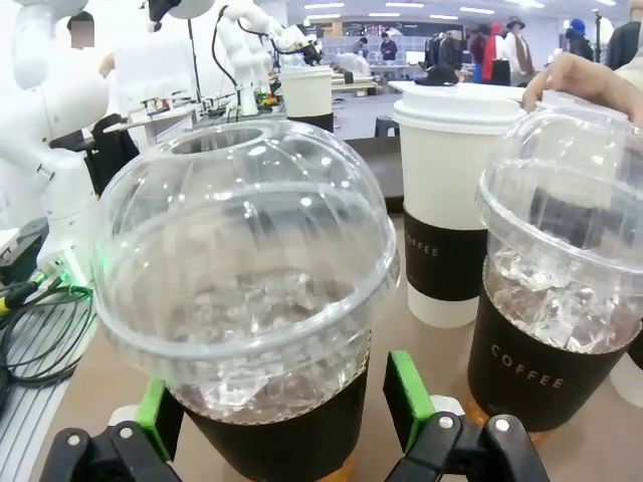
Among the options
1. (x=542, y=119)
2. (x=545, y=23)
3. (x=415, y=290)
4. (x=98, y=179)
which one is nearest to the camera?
(x=542, y=119)

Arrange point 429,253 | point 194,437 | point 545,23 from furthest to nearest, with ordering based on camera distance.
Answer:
point 545,23 > point 429,253 > point 194,437

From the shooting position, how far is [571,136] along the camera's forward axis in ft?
0.291

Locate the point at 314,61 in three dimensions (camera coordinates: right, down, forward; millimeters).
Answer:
(-46, -1262, 2211)

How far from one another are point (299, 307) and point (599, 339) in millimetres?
105

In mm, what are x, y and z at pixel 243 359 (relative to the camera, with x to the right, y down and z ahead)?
(-16, 23, 71)

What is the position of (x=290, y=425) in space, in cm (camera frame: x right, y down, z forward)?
(-0.8, 4.7, 8.9)

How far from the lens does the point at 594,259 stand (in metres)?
0.080

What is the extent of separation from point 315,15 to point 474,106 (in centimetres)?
603.5

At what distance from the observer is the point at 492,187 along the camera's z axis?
0.113 meters

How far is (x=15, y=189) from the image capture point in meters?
2.196

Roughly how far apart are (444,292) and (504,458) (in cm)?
18.2

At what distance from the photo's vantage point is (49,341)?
479mm

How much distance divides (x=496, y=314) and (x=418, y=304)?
14.7cm

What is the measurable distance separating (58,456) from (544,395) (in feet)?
0.544

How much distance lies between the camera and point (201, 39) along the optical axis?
2.064m

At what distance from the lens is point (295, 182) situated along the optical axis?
82 mm

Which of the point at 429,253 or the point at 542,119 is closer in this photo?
the point at 542,119

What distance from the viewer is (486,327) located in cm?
13.8

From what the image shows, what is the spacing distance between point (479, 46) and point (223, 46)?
5.241 metres

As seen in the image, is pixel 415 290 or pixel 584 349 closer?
pixel 584 349

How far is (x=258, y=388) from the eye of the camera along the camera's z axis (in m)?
0.081

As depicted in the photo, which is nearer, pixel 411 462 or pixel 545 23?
pixel 411 462
